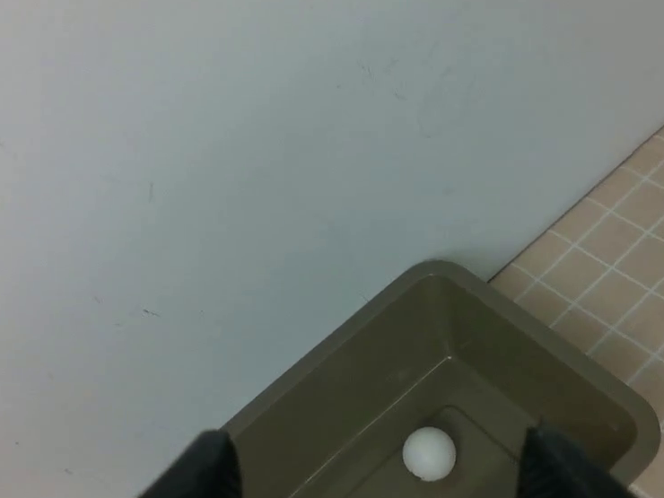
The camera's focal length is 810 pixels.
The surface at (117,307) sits 0.466 meters from the camera.
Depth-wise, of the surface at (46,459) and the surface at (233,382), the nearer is the surface at (46,459).
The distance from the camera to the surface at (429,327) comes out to 0.639 meters.
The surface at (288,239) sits 0.527 meters from the camera.
